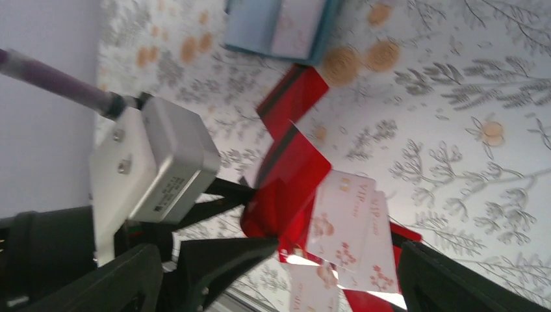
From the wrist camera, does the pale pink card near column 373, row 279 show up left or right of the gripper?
From what I can see, right.
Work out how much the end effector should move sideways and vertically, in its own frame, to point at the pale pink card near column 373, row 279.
The gripper should go 0.080 m right and 0.127 m down.
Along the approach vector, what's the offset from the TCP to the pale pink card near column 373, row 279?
0.104 m more.
